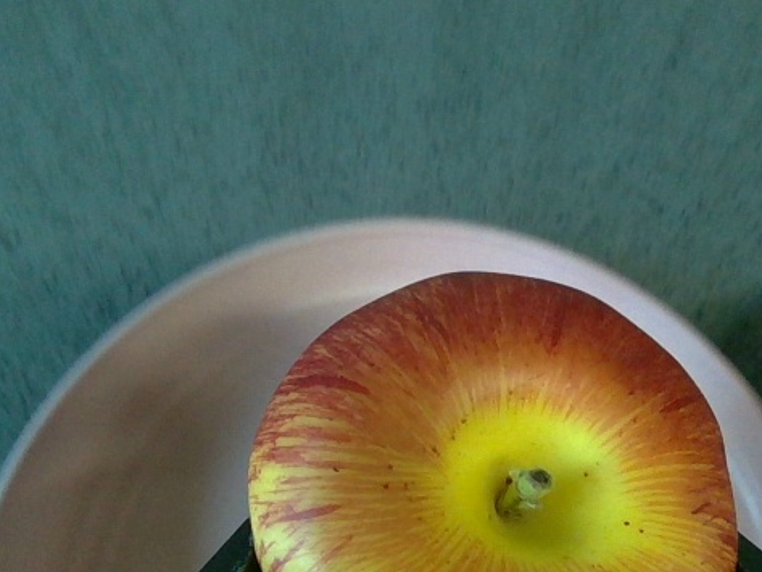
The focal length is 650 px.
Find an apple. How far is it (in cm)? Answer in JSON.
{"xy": [495, 518], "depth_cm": 7.9}
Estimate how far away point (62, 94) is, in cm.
23.9
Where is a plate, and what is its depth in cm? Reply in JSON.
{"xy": [118, 490], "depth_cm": 16.0}
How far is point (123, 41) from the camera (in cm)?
25.4
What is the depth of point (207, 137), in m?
0.233
